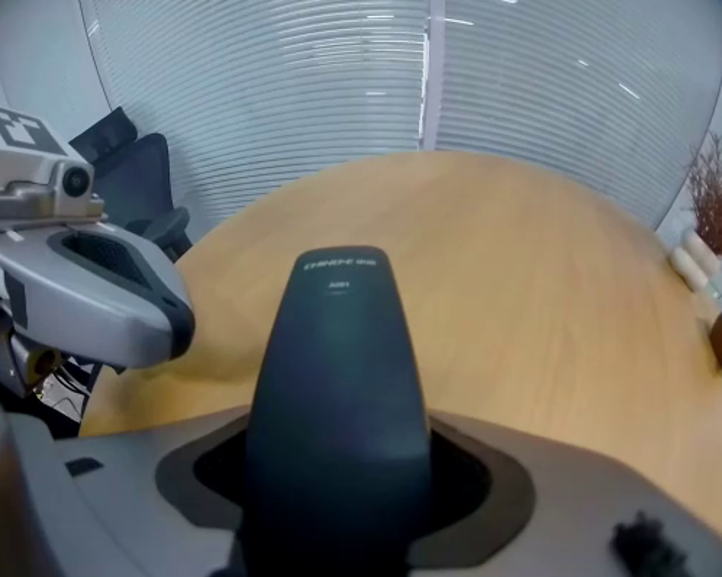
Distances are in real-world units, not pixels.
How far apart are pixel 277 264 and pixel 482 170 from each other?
38.9cm

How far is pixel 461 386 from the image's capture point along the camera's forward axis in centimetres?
11.2

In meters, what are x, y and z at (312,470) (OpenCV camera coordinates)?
(-0.014, 0.055, 0.053)

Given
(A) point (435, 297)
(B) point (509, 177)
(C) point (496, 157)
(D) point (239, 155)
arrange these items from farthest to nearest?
(D) point (239, 155), (C) point (496, 157), (B) point (509, 177), (A) point (435, 297)

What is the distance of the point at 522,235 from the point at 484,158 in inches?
11.97

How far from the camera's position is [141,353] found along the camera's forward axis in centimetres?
5.5

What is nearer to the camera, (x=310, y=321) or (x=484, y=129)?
(x=310, y=321)

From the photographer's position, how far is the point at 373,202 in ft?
0.820

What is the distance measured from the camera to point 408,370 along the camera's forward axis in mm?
78

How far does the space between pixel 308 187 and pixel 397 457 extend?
1.015ft

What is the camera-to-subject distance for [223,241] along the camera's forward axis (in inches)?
8.27

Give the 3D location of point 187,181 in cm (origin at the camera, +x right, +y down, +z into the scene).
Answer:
(-62.0, -39.8, 61.6)

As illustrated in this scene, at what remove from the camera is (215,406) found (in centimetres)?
10.1

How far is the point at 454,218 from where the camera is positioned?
0.228 metres

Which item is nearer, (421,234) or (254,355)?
(254,355)

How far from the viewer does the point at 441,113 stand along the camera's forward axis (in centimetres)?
46.5

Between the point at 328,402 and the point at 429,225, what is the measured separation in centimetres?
19.9

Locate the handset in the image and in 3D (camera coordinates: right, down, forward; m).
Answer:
(338, 348), at (-0.008, 0.023, 0.081)
